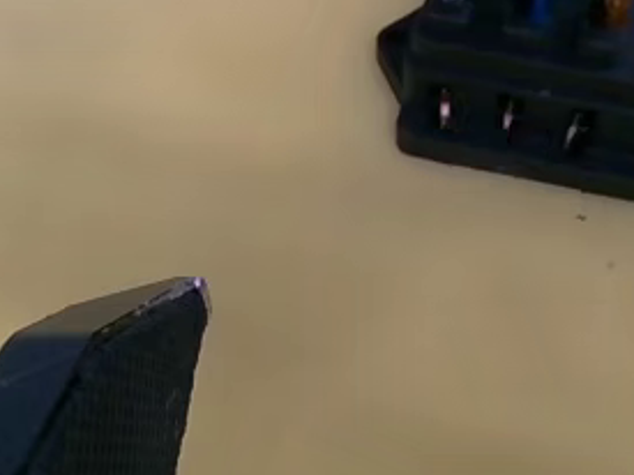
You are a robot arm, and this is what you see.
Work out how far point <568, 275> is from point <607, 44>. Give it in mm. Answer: approx. 50 mm
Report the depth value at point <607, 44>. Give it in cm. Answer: approx. 18.5 cm
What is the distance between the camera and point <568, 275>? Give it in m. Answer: approx. 0.194 m
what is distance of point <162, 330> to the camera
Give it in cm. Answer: approx. 9.3 cm
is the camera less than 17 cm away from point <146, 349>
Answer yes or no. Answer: yes
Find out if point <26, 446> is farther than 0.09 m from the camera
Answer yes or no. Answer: no
